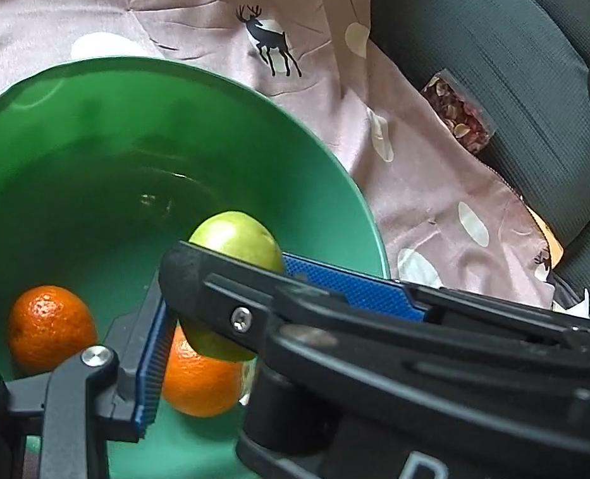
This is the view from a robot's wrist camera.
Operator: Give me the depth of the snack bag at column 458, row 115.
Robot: 495mm
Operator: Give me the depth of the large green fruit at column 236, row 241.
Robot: 111mm
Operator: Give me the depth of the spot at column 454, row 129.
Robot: 505mm
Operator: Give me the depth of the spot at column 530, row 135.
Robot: 513mm
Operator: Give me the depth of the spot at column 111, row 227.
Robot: 203mm
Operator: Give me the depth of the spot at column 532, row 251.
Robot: 501mm
